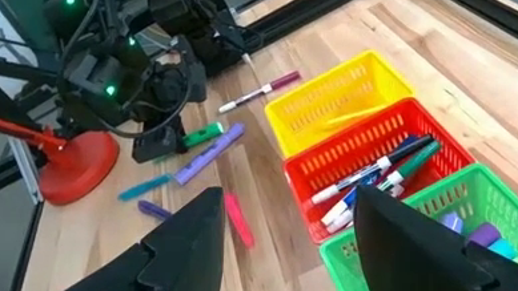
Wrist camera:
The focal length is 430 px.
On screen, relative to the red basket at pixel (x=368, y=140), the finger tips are lower.
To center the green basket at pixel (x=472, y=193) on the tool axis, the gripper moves 172 mm right and 120 mm down.
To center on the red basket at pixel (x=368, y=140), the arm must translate right.
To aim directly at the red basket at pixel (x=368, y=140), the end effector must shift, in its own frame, down.
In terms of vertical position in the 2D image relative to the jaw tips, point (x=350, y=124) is further up.
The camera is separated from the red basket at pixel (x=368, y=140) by 455 mm.
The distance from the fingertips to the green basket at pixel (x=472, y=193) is 304 mm.
